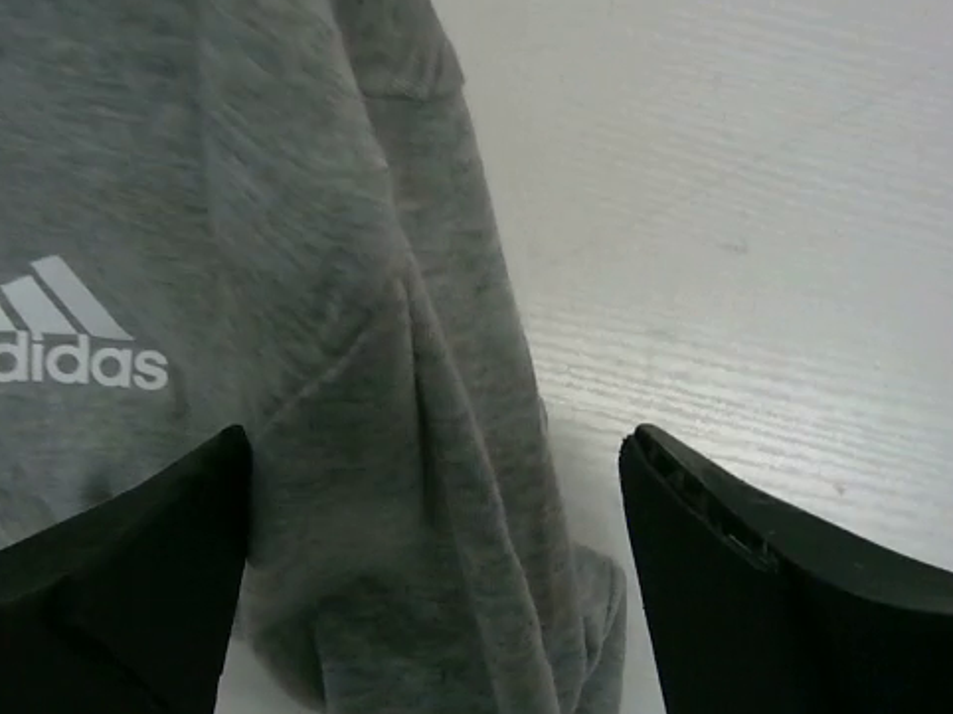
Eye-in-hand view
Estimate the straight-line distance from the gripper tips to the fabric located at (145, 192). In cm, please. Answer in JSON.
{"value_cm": 9.2}
